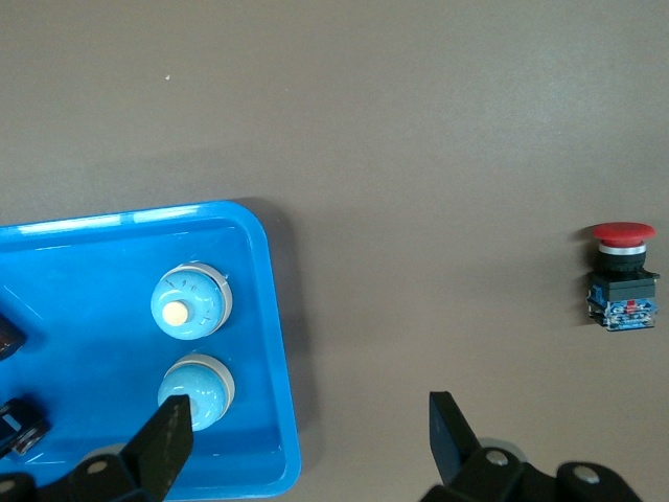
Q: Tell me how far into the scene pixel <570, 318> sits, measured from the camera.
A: Looks like 33.2 centimetres.
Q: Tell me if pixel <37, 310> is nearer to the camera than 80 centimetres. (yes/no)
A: Yes.
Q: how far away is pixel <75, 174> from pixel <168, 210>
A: Somewhere around 10.9 centimetres.
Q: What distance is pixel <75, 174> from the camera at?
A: About 34.5 centimetres.
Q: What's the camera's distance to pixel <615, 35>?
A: Its depth is about 29.1 centimetres.
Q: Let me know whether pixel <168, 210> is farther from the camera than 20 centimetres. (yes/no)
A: Yes.
